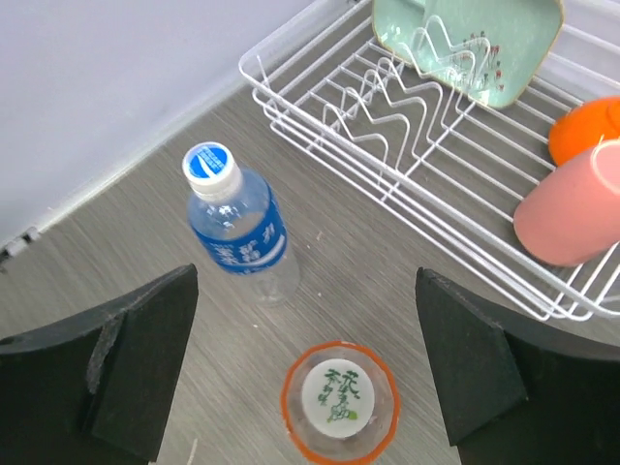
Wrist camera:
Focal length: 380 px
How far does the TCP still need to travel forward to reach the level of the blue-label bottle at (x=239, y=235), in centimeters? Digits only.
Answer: 7.8
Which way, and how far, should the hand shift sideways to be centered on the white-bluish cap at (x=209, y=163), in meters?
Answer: left: 0.057
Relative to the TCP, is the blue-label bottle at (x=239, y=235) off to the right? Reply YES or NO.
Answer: NO.
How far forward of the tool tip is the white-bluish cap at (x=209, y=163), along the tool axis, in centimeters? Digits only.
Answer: 8.9
